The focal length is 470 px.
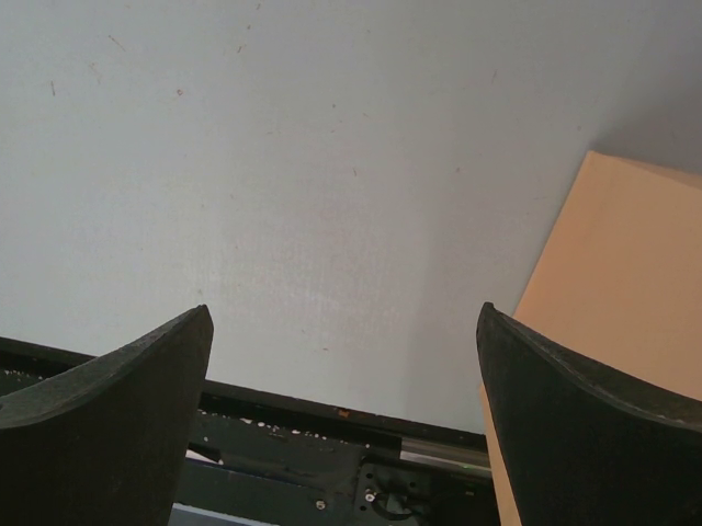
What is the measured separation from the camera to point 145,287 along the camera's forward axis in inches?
16.27

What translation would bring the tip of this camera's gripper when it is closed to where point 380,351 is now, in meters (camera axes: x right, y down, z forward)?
(0.027, 0.058, 0.254)

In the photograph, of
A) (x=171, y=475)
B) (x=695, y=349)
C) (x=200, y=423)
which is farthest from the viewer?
(x=200, y=423)

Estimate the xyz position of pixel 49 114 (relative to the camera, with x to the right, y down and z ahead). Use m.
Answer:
(-0.241, -0.119, 0.373)

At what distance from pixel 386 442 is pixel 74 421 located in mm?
394

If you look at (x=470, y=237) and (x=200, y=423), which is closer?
(x=470, y=237)

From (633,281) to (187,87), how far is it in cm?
32.2

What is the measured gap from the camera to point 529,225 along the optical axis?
1.162ft

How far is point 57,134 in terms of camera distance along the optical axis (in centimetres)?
37.8

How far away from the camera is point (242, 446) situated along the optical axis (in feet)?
1.481

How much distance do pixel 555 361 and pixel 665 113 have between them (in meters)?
0.304

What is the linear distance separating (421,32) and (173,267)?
270 millimetres

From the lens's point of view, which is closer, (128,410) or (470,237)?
(128,410)

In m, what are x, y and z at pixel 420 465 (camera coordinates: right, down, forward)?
(0.063, 0.184, 0.429)

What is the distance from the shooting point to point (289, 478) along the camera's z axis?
455 millimetres

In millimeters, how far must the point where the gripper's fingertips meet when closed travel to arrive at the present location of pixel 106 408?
78

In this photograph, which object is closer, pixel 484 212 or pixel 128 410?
pixel 128 410

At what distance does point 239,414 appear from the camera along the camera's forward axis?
0.444 m

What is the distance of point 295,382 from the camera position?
425mm

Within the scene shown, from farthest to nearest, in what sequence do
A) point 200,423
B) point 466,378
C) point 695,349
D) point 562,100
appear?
1. point 200,423
2. point 466,378
3. point 562,100
4. point 695,349

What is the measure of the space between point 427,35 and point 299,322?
0.794 feet

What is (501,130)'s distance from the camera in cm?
33.5

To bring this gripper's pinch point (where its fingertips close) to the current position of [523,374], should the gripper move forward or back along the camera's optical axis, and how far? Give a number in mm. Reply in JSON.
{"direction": "back", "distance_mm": 39}

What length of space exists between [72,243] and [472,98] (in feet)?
1.152

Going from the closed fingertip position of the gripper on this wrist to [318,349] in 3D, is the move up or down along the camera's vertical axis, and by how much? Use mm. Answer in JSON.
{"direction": "down", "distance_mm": 58}

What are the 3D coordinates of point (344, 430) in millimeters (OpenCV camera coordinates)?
(-6, 155, 437)

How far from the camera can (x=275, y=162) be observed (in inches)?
14.28
